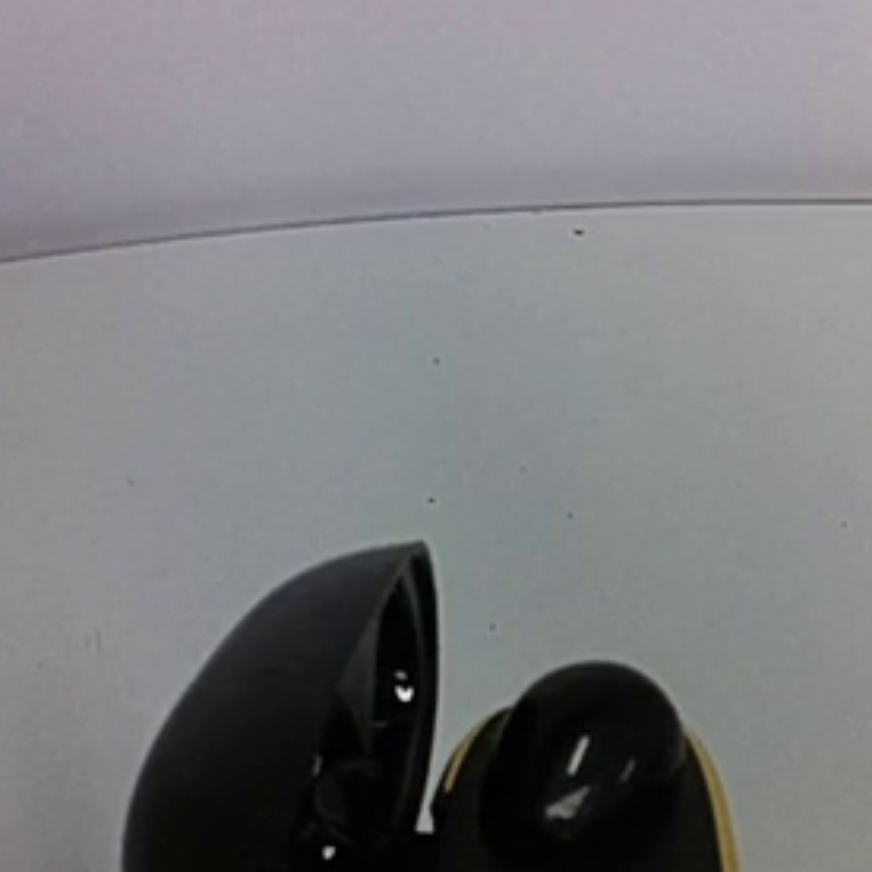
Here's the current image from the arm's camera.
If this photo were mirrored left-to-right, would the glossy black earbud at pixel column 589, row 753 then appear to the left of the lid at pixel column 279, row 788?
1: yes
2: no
1: yes
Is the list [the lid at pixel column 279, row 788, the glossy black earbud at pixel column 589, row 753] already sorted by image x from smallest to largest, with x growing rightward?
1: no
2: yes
2: yes
